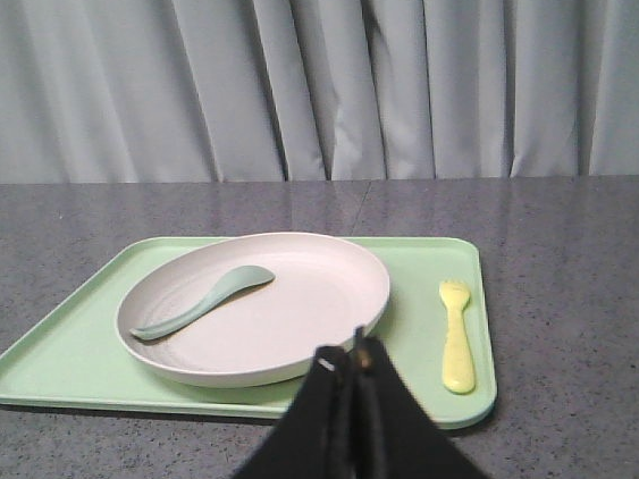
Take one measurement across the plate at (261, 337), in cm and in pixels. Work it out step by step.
Actual size ≈ 21.6 cm
Edges: (117, 333), (388, 287)
Apparent size = √((388 − 117)² + (333 − 287)²) = 275 px
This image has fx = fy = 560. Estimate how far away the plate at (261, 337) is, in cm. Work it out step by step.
Distance = focal length × actual size ÷ apparent size = 560 × 21.6 ÷ 275 = 44.0 cm
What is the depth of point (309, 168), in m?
0.823
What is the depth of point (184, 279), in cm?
52.9
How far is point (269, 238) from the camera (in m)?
0.568
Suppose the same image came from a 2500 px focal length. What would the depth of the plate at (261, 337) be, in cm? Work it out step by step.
Distance = focal length × actual size ÷ apparent size = 2500 × 21.6 ÷ 275 = 196.4 cm
